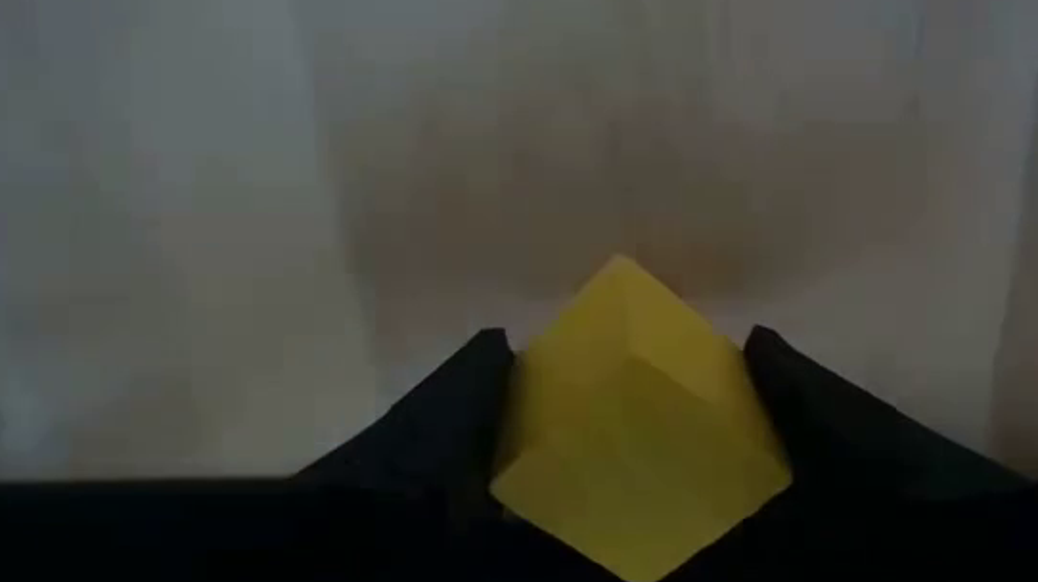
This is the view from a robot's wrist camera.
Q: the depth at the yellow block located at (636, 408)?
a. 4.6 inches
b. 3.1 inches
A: b. 3.1 inches
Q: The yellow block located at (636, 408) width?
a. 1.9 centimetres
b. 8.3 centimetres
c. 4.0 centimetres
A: c. 4.0 centimetres
